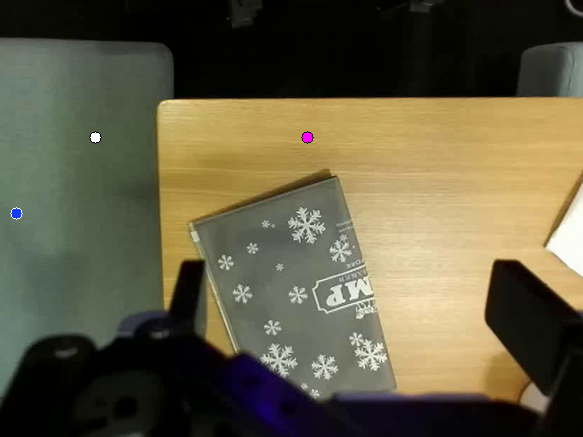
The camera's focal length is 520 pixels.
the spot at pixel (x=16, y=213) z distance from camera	81.5cm
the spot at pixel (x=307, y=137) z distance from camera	58.5cm
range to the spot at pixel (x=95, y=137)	81.1cm
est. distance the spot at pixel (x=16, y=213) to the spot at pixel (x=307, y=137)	52.4cm
